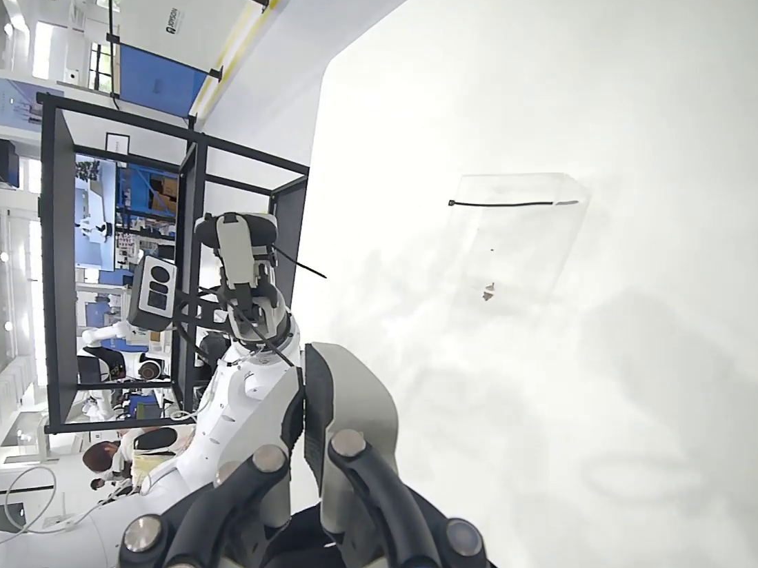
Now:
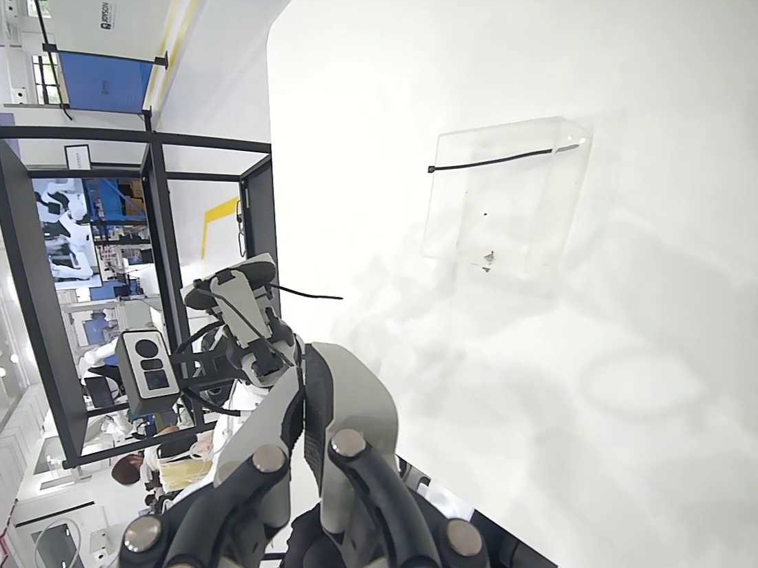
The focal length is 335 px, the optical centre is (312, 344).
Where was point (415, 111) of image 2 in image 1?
[445, 154]
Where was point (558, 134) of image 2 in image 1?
[561, 189]
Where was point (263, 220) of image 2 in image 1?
[287, 234]
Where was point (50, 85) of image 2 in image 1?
[104, 74]
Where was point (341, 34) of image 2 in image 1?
[391, 79]
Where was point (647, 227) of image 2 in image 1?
[627, 276]
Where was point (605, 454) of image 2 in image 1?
[570, 476]
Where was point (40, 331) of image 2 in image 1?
[53, 295]
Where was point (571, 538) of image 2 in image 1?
[530, 557]
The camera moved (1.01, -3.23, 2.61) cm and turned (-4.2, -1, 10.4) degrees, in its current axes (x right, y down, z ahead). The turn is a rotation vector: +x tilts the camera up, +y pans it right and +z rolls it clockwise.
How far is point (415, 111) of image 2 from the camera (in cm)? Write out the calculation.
In image 1: (445, 154)
Lens distortion: too large to triangulate
Depth: about 30.8 cm
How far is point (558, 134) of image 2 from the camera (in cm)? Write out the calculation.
In image 1: (561, 189)
Lens distortion: too large to triangulate
Depth: about 21.2 cm
